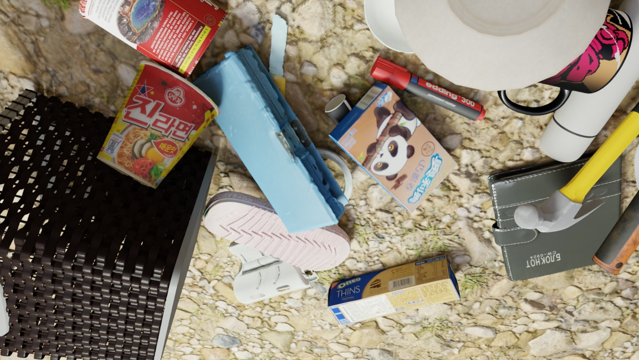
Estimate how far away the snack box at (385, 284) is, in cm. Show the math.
Edge pixels: (328, 304), (455, 276)
Physical size parallel to the image plane ~ 21.2 cm
Size in the image = sqrt((455 - 328)**2 + (304 - 276)**2) = 130 px
Focal length ~ 460 px
Distance from the camera = focal length * physical size / size in the image = 460 * 21.2 / 130 = 75.0 cm
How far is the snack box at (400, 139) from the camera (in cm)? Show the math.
Edge pixels: (354, 106), (436, 186)
Physical size parallel to the image plane ~ 14.0 cm
Size in the image = sqrt((436 - 354)**2 + (186 - 106)**2) = 115 px
Distance from the camera = focal length * physical size / size in the image = 460 * 14.0 / 115 = 56.0 cm
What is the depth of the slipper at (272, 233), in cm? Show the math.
Edge pixels: (206, 207), (348, 255)
Physical size parallel to the image plane ~ 21.8 cm
Size in the image = sqrt((348 - 206)**2 + (255 - 207)**2) = 150 px
Distance from the camera = focal length * physical size / size in the image = 460 * 21.8 / 150 = 66.9 cm
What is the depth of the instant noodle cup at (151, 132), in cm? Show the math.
Edge pixels: (184, 78), (131, 177)
Physical size parallel to the image plane ~ 12.2 cm
Size in the image = sqrt((184 - 131)**2 + (177 - 78)**2) = 112 px
Distance from the camera = focal length * physical size / size in the image = 460 * 12.2 / 112 = 50.1 cm
